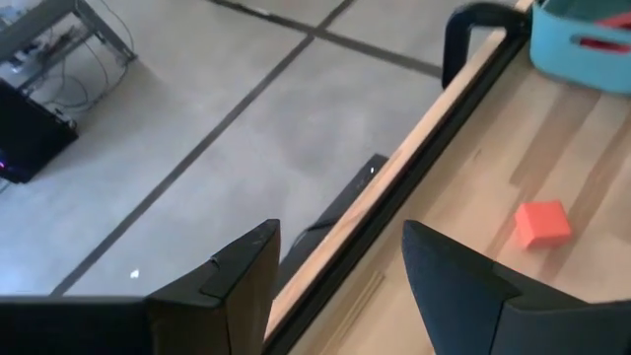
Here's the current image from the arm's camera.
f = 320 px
Looking down the gripper's axis, how far ahead of the tips is the orange-red cube? Answer in a sentence. Answer: The forward distance from the fingertips along the gripper's axis to the orange-red cube is 14cm.
Which direction and how far sideways to align the fingertips with the orange-red cube? Answer in a sentence. Answer: The lateral move that lines the hand up with the orange-red cube is 18cm right.
